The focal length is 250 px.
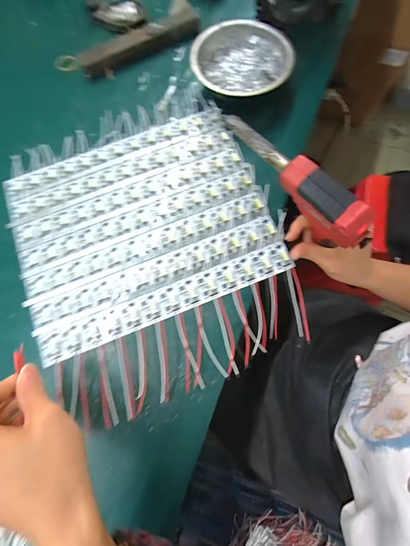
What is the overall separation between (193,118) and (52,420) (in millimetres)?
366

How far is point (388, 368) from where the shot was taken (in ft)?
0.803

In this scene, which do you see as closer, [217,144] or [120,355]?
[120,355]

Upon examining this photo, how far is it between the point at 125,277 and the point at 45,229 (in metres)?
0.120

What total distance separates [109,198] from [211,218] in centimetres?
12.9

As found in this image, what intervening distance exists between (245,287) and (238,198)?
111 mm

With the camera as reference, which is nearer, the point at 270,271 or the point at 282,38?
the point at 270,271

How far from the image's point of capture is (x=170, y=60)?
1.232 feet

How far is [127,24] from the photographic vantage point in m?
0.392

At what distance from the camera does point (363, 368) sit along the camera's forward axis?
286 millimetres

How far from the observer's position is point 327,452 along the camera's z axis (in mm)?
309

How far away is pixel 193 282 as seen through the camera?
27.8 cm

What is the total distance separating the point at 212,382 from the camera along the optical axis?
0.826 feet

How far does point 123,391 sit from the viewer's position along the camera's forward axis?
25.1cm

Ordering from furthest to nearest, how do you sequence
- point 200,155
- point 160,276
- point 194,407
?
1. point 200,155
2. point 160,276
3. point 194,407

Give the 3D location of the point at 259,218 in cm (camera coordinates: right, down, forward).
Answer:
(6.5, -6.5, 29.4)

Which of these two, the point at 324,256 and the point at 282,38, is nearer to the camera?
the point at 324,256

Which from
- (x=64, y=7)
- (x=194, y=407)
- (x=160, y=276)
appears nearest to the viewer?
(x=194, y=407)

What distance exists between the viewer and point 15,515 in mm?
145

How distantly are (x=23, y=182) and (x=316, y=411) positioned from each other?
48.8 centimetres

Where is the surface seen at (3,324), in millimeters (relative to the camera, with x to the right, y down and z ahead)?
(-224, 57, 274)

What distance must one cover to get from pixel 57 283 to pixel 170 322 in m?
0.138

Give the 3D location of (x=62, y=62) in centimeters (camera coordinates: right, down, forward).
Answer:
(-21.7, -32.2, 37.6)
